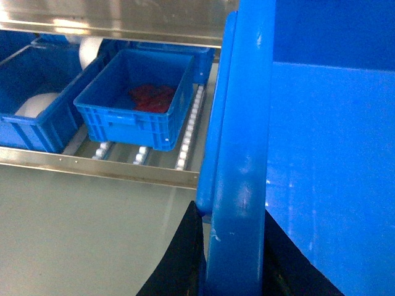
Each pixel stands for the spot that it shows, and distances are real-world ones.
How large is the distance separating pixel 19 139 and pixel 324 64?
871mm

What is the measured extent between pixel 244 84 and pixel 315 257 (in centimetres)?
15.5

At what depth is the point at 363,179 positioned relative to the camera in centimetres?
23.7

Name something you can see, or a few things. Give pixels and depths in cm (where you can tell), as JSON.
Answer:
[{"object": "shelved crate", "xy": [132, 102], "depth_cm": 100.4}, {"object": "shelf", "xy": [112, 169]}]

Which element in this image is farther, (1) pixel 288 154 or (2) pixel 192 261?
(1) pixel 288 154

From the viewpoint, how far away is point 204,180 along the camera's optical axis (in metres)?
0.081

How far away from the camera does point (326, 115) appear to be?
26.2cm

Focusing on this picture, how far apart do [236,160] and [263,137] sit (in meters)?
0.012

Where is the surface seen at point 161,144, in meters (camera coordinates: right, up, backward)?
(-0.141, 0.032, -0.840)

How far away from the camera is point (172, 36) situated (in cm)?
52.9

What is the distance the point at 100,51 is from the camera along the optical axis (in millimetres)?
999

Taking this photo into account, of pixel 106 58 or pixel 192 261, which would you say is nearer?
pixel 192 261

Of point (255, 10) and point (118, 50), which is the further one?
point (118, 50)

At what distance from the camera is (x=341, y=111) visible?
0.861 ft

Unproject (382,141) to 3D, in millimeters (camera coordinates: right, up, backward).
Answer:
(182, 13, -252)

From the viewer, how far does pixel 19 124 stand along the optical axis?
2.480 ft

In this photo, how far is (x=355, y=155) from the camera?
0.808ft

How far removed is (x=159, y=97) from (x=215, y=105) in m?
0.966
